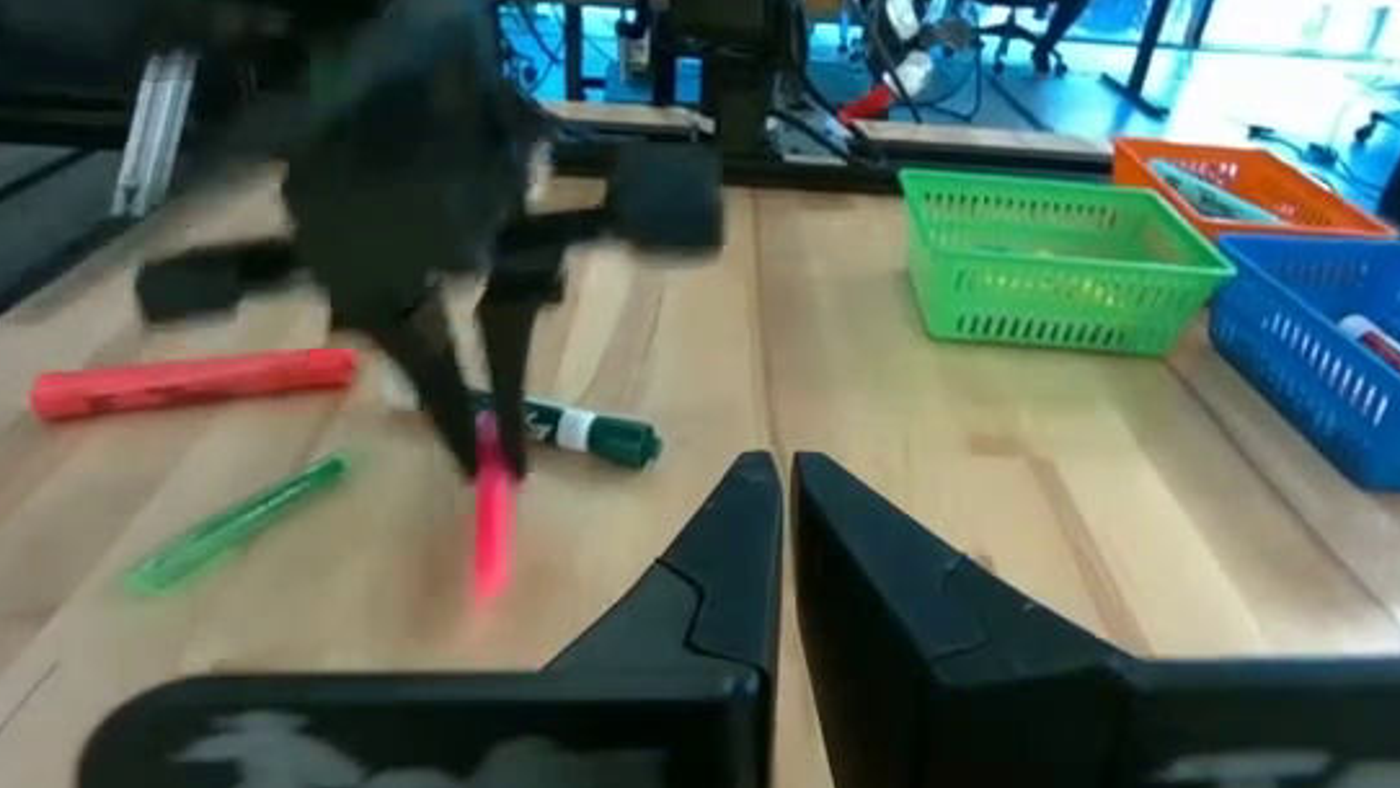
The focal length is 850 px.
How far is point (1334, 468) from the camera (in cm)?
36.8
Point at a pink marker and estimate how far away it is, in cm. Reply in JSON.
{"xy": [497, 487], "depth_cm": 29.3}
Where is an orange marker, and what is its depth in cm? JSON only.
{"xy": [89, 394], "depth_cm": 33.3}
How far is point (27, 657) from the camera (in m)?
0.24
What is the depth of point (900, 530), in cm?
8.1
